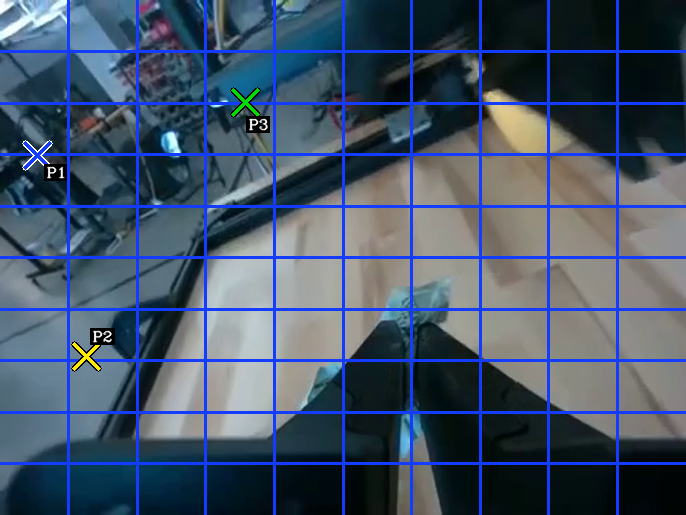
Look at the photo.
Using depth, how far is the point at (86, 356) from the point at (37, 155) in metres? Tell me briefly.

Estimated: 1.92 meters.

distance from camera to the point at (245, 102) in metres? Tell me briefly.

0.94 meters or so.

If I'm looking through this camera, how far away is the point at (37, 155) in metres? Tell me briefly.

About 3.72 meters from the camera.

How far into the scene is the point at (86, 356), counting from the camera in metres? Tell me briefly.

I'd estimate 2.72 meters.

